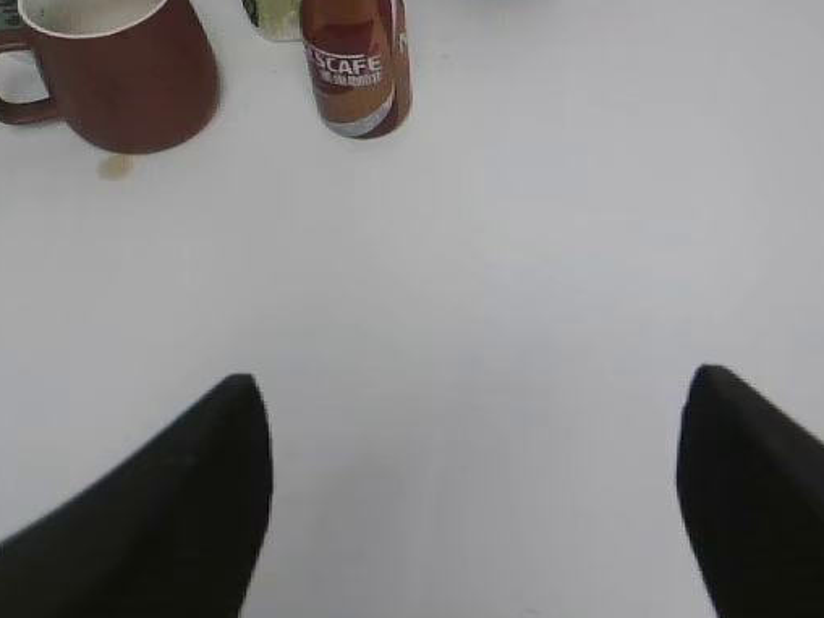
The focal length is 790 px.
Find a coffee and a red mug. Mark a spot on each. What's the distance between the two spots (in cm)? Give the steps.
Coffee: at (353, 31), depth ≈ 40.2 cm
Red mug: at (104, 47), depth ≈ 39.2 cm
Offset in the image plane ≈ 12.0 cm
Depth offset = 40.2 - 39.2 = 1.0 cm
Total distance = sqrt(offset in the image plane^2 + depth offset^2) = sqrt(12.0^2 + 1.0^2) = 12.0 cm
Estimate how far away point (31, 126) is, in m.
0.464
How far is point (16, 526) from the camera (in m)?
0.339
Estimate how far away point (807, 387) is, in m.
0.378
